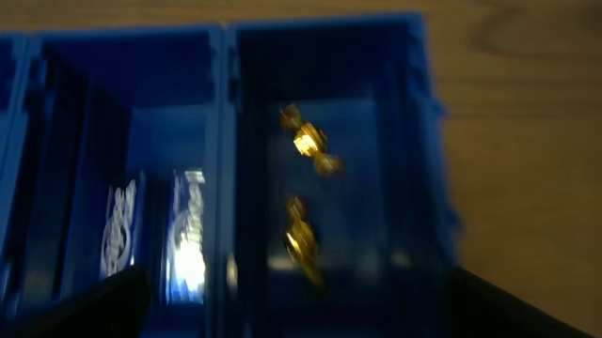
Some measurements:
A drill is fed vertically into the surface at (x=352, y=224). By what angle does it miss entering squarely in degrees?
3 degrees
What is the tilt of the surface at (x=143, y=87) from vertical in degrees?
1 degree
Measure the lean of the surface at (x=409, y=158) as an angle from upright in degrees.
0 degrees
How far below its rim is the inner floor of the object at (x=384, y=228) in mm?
80mm
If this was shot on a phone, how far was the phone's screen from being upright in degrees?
75 degrees
